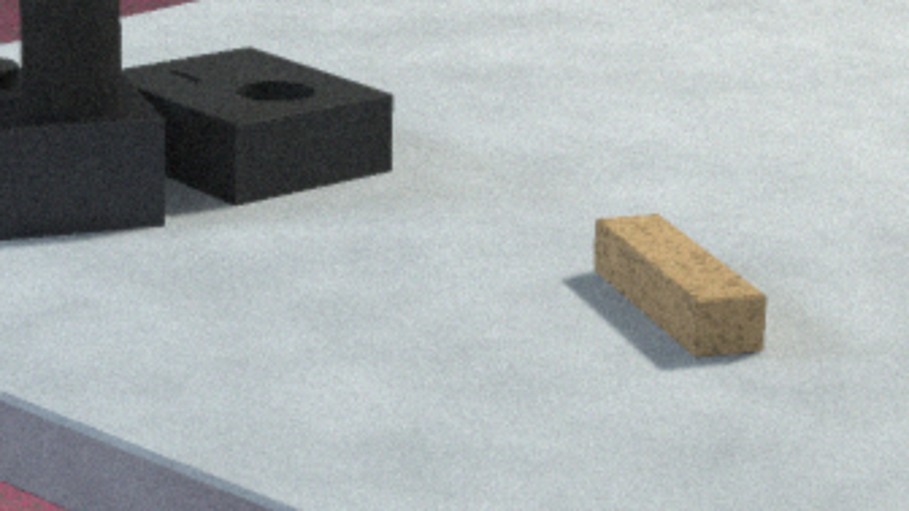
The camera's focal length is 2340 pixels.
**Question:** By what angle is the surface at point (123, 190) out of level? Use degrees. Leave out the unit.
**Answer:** 90

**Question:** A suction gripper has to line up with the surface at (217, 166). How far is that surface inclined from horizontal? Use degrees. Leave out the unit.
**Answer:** 90

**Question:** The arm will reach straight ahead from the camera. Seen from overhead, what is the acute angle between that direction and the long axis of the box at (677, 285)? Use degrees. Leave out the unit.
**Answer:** 19

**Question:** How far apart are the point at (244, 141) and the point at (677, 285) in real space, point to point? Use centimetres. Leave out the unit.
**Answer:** 20.0

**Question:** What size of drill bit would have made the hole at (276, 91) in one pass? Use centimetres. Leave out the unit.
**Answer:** 3.1

